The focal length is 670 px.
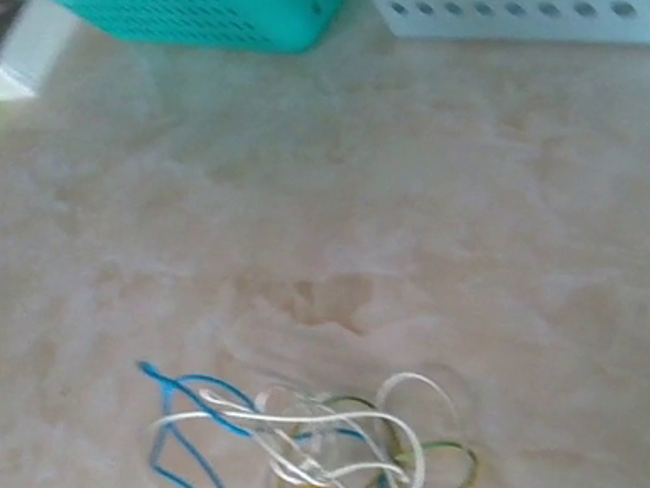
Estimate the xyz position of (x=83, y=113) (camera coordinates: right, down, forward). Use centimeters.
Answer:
(-16.6, -8.8, 46.7)

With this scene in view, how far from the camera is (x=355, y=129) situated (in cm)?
33.2

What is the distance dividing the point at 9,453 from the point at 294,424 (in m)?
0.171

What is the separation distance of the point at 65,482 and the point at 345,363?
0.152m

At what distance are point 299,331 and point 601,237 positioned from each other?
0.417ft

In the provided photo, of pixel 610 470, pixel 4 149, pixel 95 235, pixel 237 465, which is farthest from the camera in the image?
pixel 4 149

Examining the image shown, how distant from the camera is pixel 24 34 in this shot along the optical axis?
0.499 meters

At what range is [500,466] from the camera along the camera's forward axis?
218 millimetres

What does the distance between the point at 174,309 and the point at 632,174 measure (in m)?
0.214

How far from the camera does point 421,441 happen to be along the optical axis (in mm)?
235

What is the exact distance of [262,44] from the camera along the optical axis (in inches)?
15.05

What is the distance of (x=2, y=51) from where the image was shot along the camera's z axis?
488 mm

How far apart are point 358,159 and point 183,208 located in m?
0.105

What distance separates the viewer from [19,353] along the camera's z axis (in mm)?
372

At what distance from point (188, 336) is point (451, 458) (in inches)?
5.71

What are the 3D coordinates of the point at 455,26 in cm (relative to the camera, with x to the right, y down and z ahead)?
(6.0, -10.0, 31.6)

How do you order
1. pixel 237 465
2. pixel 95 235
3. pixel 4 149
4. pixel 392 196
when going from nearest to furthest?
pixel 237 465
pixel 392 196
pixel 95 235
pixel 4 149

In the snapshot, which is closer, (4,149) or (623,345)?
(623,345)

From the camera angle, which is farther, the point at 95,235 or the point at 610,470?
the point at 95,235

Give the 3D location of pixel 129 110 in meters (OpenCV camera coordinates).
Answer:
(-0.127, -0.086, 0.441)

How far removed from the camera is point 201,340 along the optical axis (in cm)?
31.1

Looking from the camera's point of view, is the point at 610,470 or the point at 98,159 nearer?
the point at 610,470

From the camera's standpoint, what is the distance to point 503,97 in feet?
0.977
